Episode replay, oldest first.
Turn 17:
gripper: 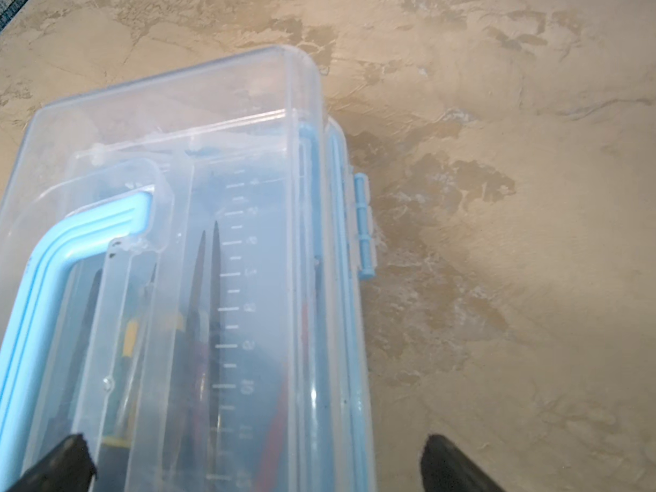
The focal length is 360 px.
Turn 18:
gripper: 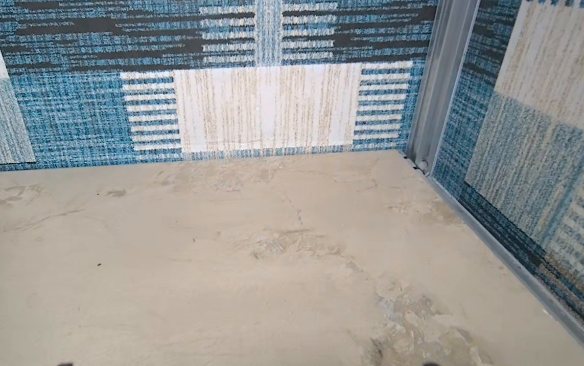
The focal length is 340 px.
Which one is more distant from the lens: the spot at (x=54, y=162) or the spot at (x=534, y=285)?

The spot at (x=54, y=162)

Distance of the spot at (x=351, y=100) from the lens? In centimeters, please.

50.8 centimetres

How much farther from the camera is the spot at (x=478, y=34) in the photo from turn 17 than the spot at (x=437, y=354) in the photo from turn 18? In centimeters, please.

5.9 centimetres

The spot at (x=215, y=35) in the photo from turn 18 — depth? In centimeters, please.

43.5 centimetres

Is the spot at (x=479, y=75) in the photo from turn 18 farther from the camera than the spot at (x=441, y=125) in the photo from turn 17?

Yes

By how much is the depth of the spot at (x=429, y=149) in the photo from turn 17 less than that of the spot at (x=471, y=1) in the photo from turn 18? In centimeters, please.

17.5 centimetres

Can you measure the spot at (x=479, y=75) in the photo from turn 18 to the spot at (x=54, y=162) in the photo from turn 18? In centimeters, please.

57.0 centimetres

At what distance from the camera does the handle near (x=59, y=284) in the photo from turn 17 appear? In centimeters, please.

12.0 centimetres

